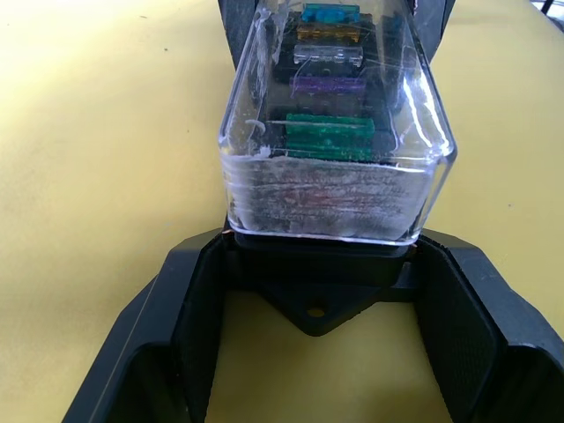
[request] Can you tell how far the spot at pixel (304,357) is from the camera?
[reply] The spot at pixel (304,357) sits about 8.6 cm away.
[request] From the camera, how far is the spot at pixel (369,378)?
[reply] Close to 8.3 cm.
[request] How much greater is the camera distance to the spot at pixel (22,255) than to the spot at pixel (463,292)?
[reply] Just about 3.6 cm.
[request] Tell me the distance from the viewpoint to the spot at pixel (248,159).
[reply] 6.7 cm from the camera.
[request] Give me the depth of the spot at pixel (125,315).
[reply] The spot at pixel (125,315) sits about 6.3 cm away.
